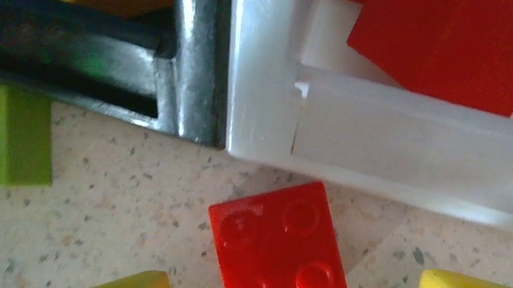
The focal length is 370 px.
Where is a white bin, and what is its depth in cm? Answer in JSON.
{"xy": [267, 34], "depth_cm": 6.4}
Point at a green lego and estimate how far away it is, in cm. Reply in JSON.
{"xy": [15, 134], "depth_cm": 10.5}
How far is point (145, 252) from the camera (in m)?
0.117
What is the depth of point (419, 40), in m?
0.076
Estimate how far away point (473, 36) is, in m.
0.072
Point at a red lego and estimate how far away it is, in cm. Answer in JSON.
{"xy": [277, 250], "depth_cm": 9.5}
